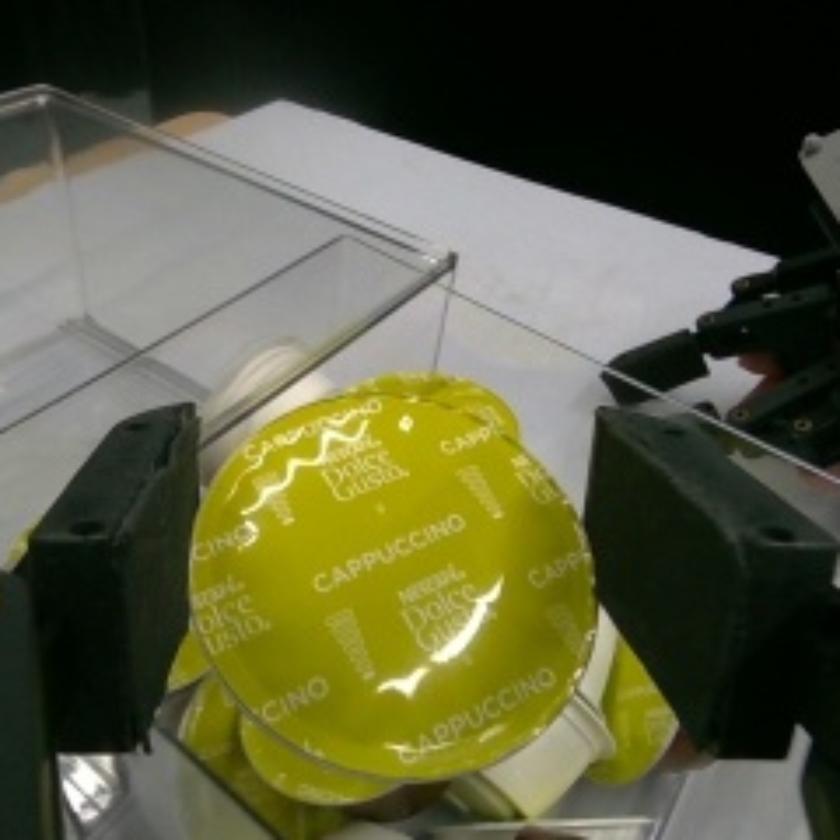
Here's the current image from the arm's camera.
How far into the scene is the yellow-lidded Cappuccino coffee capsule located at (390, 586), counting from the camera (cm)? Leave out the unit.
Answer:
8.1
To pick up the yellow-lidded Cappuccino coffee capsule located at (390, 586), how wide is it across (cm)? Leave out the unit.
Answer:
4.3
